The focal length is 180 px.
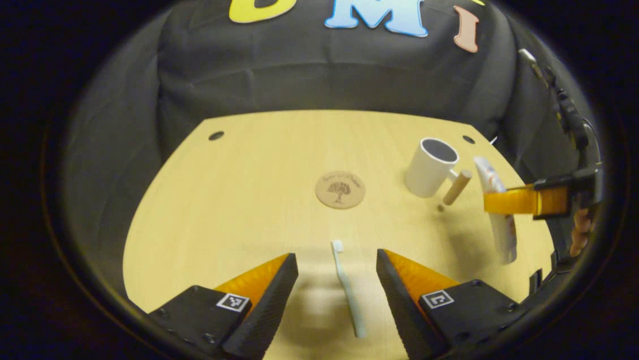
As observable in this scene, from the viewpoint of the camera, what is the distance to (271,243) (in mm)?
259

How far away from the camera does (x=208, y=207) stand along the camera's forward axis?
0.312 m

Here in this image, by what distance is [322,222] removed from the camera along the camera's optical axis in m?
0.289

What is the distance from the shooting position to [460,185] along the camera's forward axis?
22.5cm

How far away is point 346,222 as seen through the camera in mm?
287

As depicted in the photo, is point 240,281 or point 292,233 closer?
point 240,281

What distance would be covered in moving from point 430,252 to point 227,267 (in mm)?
324

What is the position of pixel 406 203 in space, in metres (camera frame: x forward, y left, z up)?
(0.310, -0.163, -0.051)

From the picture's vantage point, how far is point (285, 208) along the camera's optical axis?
1.013 ft

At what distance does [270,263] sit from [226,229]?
0.194 m

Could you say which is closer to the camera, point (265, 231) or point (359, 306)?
point (359, 306)

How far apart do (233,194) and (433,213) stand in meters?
0.392

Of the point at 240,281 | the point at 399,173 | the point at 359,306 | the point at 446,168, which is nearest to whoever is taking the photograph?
the point at 240,281

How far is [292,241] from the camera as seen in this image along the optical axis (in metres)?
0.262

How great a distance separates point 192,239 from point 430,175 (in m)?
0.451

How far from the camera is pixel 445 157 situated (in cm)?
28.8

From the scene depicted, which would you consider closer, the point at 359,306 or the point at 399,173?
the point at 359,306

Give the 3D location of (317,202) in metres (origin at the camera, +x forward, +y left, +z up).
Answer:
(0.318, 0.004, -0.046)

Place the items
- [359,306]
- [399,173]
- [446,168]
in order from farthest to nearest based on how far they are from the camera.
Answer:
[399,173] → [446,168] → [359,306]

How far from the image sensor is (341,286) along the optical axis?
0.208 m

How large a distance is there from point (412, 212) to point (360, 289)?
0.181 meters

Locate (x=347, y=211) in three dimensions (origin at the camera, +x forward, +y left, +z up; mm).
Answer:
(301, -47, -62)

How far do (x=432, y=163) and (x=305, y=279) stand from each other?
28.4cm
